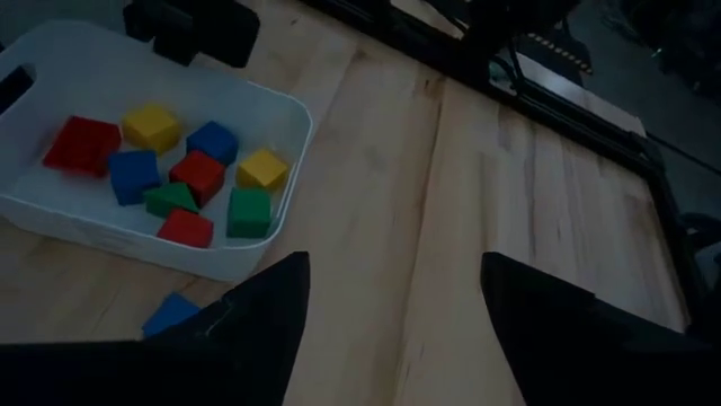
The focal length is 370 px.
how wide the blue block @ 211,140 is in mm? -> 37 millimetres
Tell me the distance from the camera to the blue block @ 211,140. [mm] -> 309 millimetres
